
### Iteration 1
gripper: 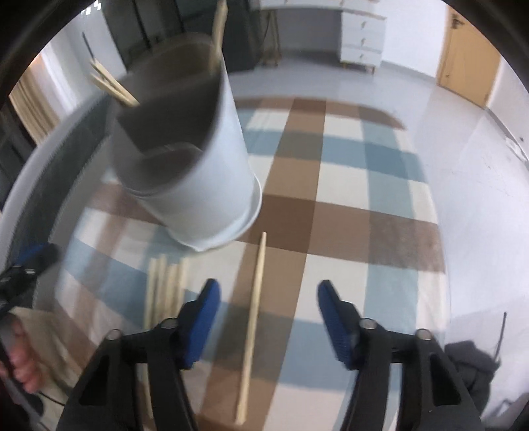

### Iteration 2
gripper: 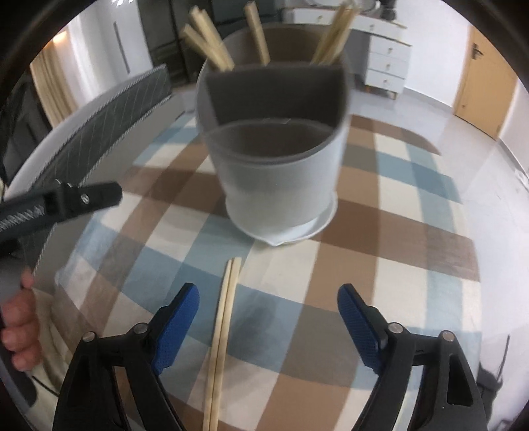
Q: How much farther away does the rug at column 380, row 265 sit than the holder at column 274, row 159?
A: 6.5 centimeters
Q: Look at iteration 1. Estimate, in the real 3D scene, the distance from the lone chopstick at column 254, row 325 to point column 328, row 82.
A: 144.5 centimeters
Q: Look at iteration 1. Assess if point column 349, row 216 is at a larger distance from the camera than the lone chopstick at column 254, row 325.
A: Yes
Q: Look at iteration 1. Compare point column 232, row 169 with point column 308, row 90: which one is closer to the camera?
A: Point column 232, row 169
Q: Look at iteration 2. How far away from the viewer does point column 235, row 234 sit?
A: 20.7 centimeters
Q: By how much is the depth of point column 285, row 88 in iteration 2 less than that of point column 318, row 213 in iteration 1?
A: 8.8 centimeters
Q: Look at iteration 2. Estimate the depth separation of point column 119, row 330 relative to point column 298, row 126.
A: 3.6 centimeters
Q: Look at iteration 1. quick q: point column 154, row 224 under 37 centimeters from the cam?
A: Yes
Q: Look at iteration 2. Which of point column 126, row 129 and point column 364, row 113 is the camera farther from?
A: Point column 364, row 113
